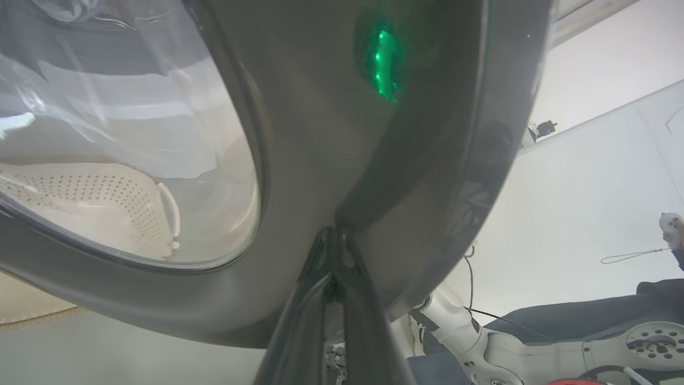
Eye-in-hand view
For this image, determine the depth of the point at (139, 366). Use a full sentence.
The z-distance from the camera to the point at (139, 366) is 18 inches.
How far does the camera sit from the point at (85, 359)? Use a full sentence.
Measured from the camera, the point at (85, 359) is 16 inches away.
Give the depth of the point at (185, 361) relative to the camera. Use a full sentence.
The camera is separated from the point at (185, 361) by 20 inches.
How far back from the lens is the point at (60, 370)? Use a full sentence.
The point at (60, 370) sits 15 inches from the camera.
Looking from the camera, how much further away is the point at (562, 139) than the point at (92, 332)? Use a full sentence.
The depth gap between the point at (92, 332) and the farther point at (562, 139) is 27 inches.
